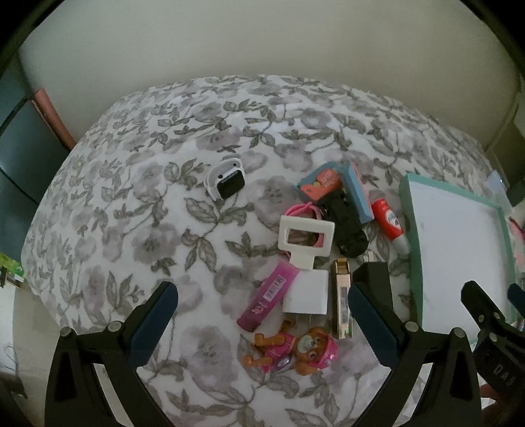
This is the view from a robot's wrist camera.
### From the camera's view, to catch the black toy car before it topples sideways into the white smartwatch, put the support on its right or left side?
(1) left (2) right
(1)

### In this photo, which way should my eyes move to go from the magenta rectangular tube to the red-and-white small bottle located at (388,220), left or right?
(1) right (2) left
(1)

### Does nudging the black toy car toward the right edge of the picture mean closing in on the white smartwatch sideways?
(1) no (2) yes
(1)

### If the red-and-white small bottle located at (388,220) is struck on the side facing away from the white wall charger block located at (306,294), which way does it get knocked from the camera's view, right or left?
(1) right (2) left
(2)

